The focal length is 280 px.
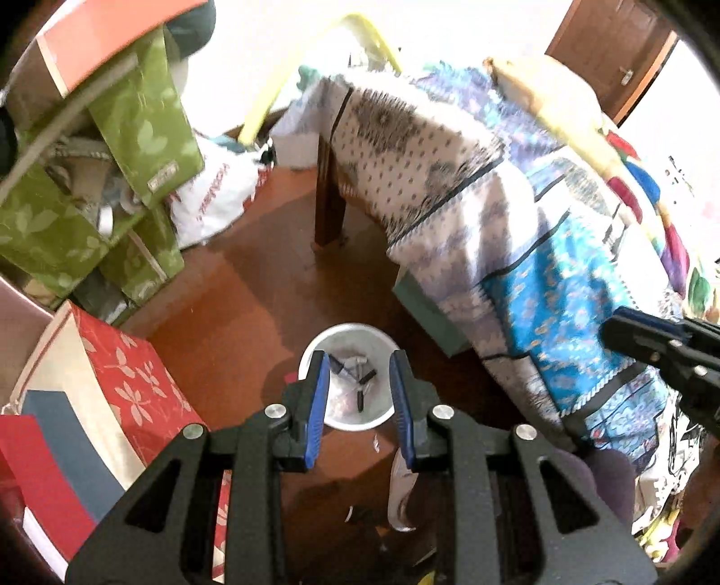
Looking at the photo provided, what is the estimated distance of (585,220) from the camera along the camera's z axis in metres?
0.31

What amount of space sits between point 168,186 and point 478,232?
47.8cm

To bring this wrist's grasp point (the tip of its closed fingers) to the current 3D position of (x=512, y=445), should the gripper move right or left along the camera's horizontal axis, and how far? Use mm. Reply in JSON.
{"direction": "right", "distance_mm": 44}

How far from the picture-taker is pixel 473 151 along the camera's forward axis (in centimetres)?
26.1

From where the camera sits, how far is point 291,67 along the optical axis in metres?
0.68

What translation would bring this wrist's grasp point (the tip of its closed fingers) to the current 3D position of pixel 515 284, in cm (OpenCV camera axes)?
(18.6, -4.3, 16.3)

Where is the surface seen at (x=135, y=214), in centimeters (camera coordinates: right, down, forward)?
(-39.3, -13.2, 34.8)

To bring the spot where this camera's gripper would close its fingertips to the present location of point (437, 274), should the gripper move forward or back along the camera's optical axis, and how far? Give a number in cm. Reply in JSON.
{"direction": "forward", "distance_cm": 21.5}

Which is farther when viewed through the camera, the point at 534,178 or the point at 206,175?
the point at 206,175

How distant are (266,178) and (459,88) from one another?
671 millimetres

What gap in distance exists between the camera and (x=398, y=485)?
0.49m

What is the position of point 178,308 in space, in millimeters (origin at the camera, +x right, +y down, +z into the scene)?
(-481, 48, 617)

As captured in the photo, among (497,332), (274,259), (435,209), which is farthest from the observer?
(274,259)

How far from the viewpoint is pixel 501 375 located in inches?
14.16

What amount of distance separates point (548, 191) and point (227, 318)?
2.361ft

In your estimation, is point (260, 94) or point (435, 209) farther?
point (260, 94)

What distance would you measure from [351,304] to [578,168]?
632 millimetres

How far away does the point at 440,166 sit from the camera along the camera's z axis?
29.2 cm

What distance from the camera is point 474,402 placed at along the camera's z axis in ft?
2.14

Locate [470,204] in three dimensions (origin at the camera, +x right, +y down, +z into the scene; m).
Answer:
(0.125, -0.097, 0.284)

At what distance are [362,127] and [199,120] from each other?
707 mm

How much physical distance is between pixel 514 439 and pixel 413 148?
0.33m

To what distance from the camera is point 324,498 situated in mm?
503

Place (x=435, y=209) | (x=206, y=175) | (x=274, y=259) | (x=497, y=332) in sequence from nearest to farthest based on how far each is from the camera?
(x=435, y=209) < (x=497, y=332) < (x=206, y=175) < (x=274, y=259)

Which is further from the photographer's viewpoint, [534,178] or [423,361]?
[423,361]

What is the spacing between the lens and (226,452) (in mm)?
61

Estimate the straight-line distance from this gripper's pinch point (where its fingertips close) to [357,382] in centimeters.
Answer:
49.8
